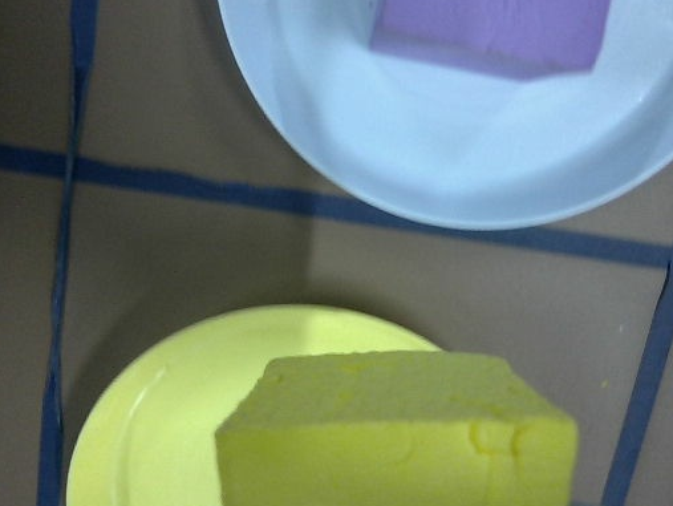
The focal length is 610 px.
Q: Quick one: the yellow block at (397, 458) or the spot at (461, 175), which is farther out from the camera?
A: I think the spot at (461, 175).
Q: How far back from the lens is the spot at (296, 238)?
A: 24.3 centimeters.
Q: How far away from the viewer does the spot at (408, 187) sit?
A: It's about 23.0 centimeters away.
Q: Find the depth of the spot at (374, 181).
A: Its depth is about 22.8 centimeters.
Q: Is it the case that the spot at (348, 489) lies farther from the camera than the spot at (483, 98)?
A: No.
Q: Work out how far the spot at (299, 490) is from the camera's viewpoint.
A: Maybe 10.9 centimeters.
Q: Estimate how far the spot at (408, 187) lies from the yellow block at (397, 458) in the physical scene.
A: Estimated: 13.8 centimeters.
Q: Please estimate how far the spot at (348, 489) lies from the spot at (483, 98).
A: About 16.3 centimeters, straight-line.
